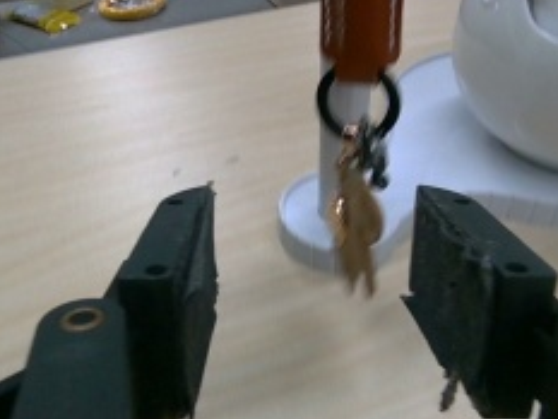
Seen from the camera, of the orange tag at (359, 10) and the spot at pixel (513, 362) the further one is the orange tag at (359, 10).
